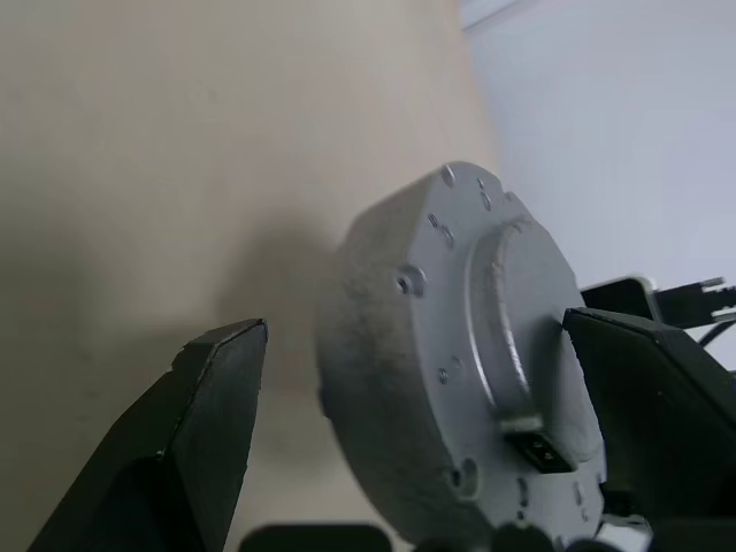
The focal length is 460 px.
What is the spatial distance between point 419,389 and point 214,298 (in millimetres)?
79

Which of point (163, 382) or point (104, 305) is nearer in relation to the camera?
point (163, 382)

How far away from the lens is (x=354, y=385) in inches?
3.21

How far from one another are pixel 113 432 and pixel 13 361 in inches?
1.48

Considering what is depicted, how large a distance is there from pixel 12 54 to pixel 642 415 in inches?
5.61

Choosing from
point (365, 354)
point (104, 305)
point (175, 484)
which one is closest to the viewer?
point (175, 484)

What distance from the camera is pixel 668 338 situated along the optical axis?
2.97 inches

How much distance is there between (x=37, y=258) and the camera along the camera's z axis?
0.090m

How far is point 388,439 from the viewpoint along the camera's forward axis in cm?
7.8

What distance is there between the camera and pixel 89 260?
0.100m

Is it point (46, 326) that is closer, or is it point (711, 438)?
point (711, 438)

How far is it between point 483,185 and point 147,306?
0.090 m

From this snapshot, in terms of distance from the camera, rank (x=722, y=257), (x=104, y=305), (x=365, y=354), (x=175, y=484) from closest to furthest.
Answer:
(x=175, y=484)
(x=365, y=354)
(x=104, y=305)
(x=722, y=257)

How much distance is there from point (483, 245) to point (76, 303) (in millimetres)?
89

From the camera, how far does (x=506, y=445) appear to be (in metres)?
0.085

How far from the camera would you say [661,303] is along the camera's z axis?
0.707 ft

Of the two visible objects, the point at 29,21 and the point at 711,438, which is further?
the point at 29,21

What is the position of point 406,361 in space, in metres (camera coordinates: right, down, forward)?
(0.006, 0.014, 0.075)

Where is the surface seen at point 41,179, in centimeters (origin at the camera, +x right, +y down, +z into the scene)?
(-6.9, -2.1, 9.4)

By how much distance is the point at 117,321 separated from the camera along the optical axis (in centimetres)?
10.3

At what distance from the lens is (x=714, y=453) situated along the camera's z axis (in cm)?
6.2

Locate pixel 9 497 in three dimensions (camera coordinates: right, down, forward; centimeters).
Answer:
(-6.3, 3.8, 7.9)
